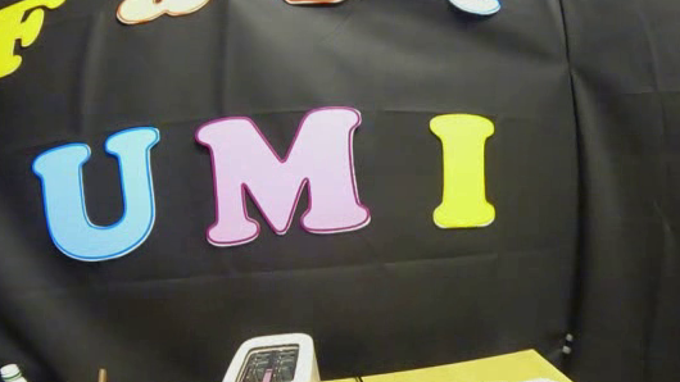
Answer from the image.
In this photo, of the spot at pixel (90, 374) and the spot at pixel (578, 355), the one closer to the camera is the spot at pixel (90, 374).
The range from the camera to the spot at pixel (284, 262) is 0.91 meters.
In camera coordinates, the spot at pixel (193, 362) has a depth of 0.85 meters.
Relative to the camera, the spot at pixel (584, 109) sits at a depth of 1.00 meters.
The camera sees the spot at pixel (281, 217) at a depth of 0.91 meters.
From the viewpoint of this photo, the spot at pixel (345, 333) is 0.91 meters away.
